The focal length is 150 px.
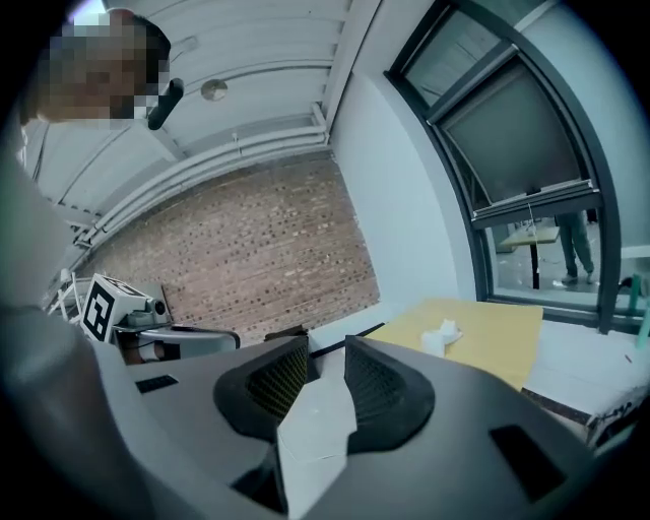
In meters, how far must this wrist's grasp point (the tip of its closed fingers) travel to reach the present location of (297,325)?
1.785

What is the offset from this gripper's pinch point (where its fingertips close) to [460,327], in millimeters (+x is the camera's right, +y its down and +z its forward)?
(525, 195, 344)

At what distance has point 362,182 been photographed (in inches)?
60.10

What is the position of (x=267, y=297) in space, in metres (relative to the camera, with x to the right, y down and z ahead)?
(-0.656, 0.391, 1.669)

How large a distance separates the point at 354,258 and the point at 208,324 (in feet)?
6.462

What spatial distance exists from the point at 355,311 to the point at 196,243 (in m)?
2.121

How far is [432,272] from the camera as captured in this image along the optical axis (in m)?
1.029

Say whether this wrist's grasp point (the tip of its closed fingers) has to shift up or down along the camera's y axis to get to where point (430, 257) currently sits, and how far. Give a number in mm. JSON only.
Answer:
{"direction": "up", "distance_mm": 92}

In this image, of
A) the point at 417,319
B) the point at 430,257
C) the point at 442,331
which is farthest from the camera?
the point at 430,257

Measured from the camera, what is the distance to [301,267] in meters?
1.748

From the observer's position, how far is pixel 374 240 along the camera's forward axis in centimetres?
169.9

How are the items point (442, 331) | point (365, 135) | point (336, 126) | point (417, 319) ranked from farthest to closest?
1. point (336, 126)
2. point (365, 135)
3. point (417, 319)
4. point (442, 331)

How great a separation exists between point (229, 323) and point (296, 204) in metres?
1.619

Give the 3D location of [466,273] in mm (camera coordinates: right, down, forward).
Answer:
(983, 76, 847)

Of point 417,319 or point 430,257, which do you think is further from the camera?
point 430,257

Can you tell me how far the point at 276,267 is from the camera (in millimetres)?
1695

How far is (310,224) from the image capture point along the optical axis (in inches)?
69.94

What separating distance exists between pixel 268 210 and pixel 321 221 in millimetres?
637

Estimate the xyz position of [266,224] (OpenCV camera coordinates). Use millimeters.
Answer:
(-674, -435, 1679)

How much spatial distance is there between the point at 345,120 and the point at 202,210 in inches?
77.00

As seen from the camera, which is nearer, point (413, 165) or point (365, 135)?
point (413, 165)

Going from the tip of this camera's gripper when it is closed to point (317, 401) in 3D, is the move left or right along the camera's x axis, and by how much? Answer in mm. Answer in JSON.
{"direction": "left", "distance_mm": 61}

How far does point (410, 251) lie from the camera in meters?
1.194

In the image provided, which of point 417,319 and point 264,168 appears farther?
point 264,168

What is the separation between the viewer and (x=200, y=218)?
1.520 meters

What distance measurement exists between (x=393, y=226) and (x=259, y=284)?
1.519m

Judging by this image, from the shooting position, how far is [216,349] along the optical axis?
0.115 meters
